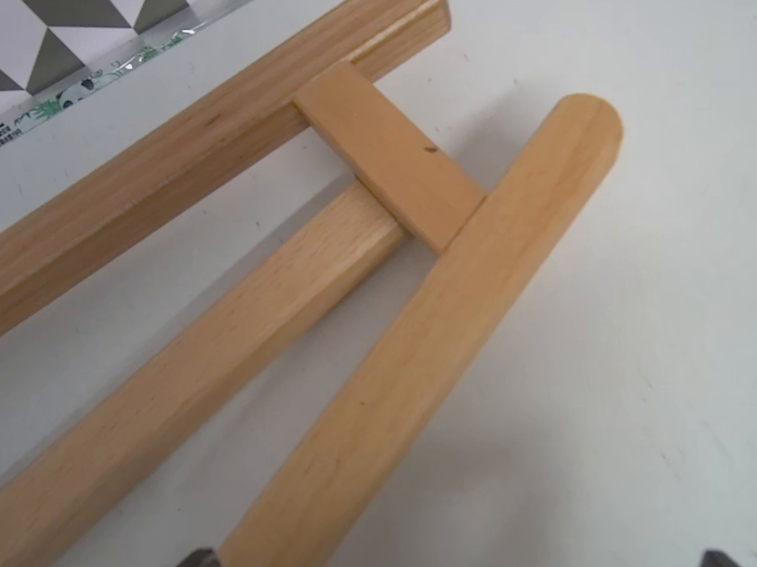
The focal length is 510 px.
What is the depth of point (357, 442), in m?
0.118
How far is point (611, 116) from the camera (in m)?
0.139
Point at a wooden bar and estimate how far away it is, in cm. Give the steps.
Pixel: (295, 524)
Opposite edges: (361, 364), (431, 415)
Size in pixels = sqrt((431 - 361)^2 + (415 - 364)^2) = 87 px
Actual size: about 2.0 cm
Depth = focal length * actual size / size in pixels = 510 * 2.0 / 87 = 11.7 cm
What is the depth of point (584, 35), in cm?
18.6
